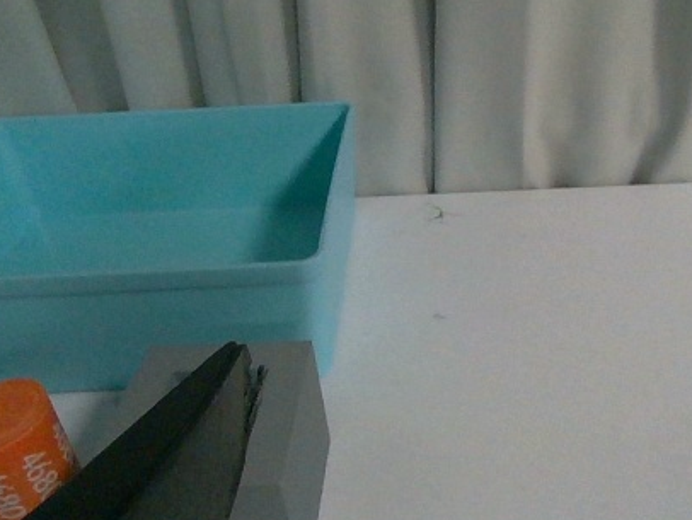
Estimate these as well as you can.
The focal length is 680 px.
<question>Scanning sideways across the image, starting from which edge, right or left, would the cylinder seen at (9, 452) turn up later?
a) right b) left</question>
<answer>a</answer>
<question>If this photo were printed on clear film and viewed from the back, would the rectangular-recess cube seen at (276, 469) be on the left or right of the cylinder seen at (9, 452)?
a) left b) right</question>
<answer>a</answer>
